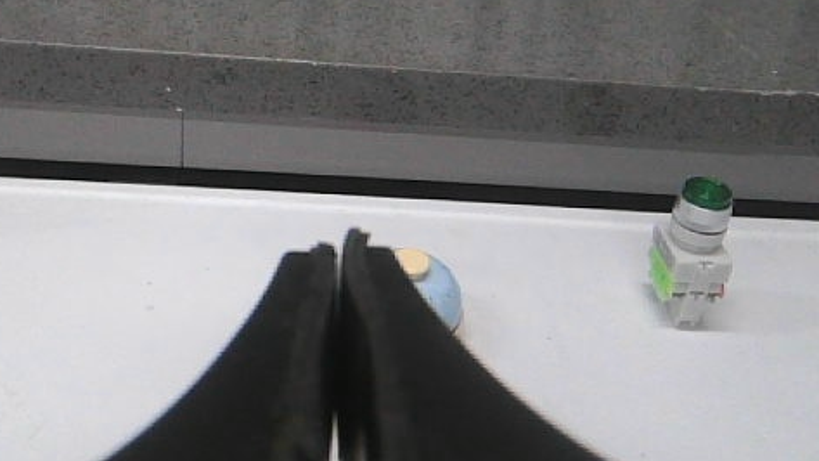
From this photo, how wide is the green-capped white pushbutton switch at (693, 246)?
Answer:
about 4.0 cm
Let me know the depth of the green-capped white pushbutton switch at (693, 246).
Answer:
about 44.9 cm
